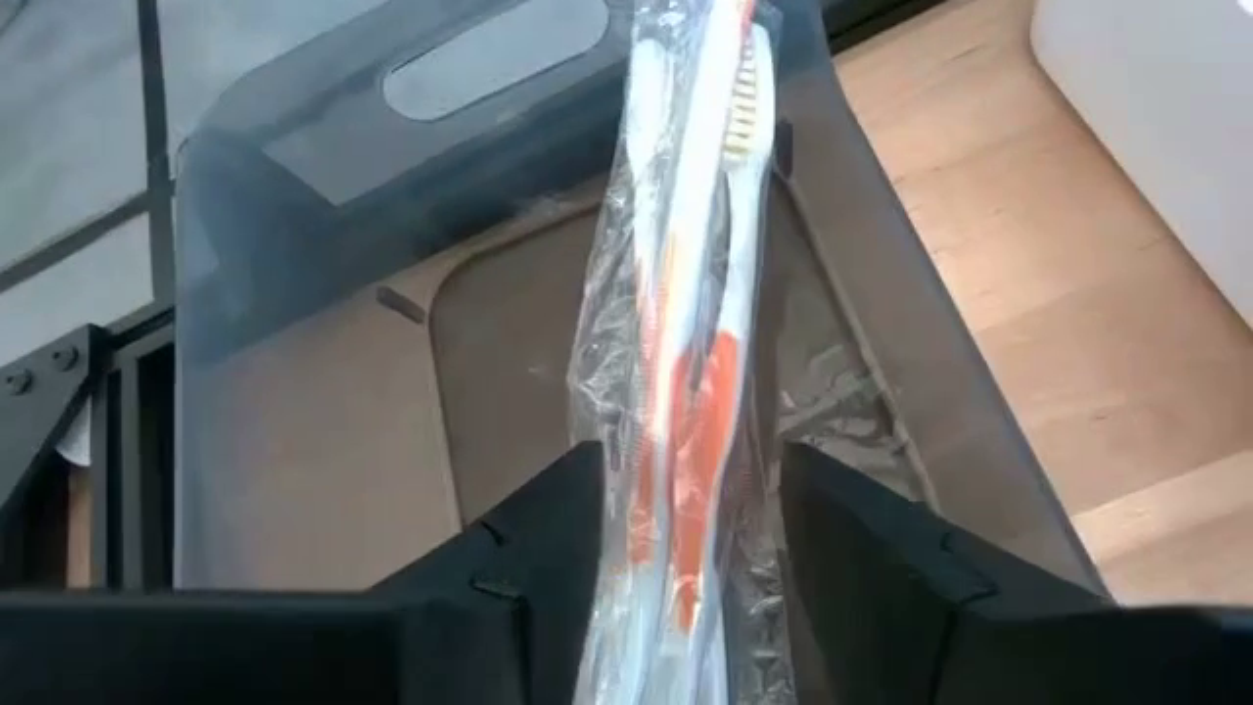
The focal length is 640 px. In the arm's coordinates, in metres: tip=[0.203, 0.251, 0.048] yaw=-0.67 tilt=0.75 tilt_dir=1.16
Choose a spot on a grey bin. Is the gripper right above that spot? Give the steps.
Grey bin: pixel (384, 224)
Going straight down, the gripper lands at: (690, 469)
Gap right in the image: about -0.097 m
Gap up in the image: about 0.087 m
Image right, in the arm's axes = (cos(yaw), sin(yaw)) = (cos(-0.67), sin(-0.67)) = (0.784, -0.621)
Image up, in the arm's axes = (-sin(yaw), cos(yaw)) = (0.621, 0.784)
Move = gap right * image right + gap up * image up = -0.097 * (0.784, -0.621) + 0.087 * (0.621, 0.784) = (-0.022, 0.128) m
New position = tip + move = (0.203, 0.251) + (-0.022, 0.128) = (0.181, 0.379) m
Length of the move = sqrt((-0.022)^2 + 0.128^2) = 0.130 m
Lined up (within 0.02 m)? 0.130 >= 0.02, so no
